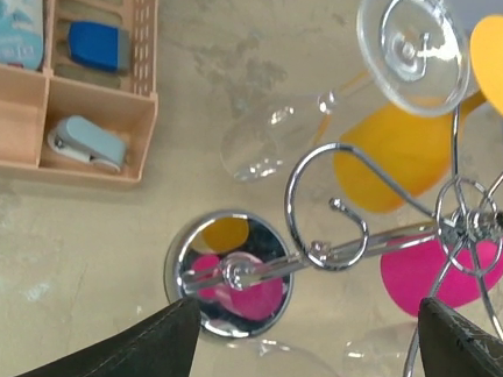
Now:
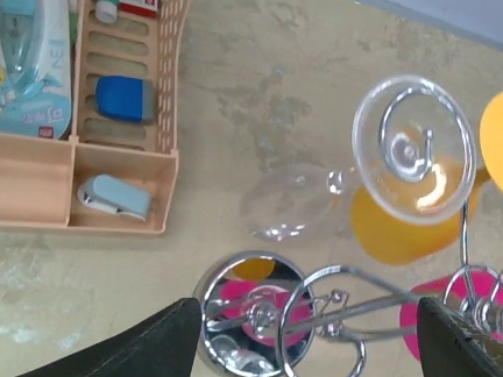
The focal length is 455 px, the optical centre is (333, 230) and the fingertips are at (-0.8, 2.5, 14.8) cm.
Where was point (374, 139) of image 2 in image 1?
[376, 38]
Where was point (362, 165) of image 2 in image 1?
[370, 57]
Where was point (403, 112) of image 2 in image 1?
[400, 15]
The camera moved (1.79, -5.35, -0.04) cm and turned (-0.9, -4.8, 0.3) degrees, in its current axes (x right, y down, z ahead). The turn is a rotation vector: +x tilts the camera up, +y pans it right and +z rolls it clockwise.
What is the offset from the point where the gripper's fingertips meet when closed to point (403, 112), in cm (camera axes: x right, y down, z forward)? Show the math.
Same point in image 1: (400, 15)
Lens distortion: small
With the camera's turn undone = (400, 15) rotated by (0.9, 4.8, -0.3) degrees = (439, 2)
Shift in y = 2 - 112 = -110 px
Pixels from centre = 2 - 230 = -228 px
Depth = (focal length × move down - pixels from centre × move ahead) / shift = (455 × (-5.35) - (-228) × (-0.04)) / (-110) = (-2434.25 - 9.12) / (-110) = -2443.37 / (-110) = 22.2 cm
Right of the camera = (x - centre x) × depth / focal length = (403 - 333) × 22.2 / 455 = 3.4 cm
Down from the camera = (y - centre y) × depth / focal length = (112 - 230) × 22.2 / 455 = -5.8 cm
From the fingertips = (right, down, depth) - fingertips = (3.4, -5.8, 22.2) - (-0.8, 2.5, 14.8) = (4.2, -8.3, 7.4) cm
Is that point where the fingertips would close? no
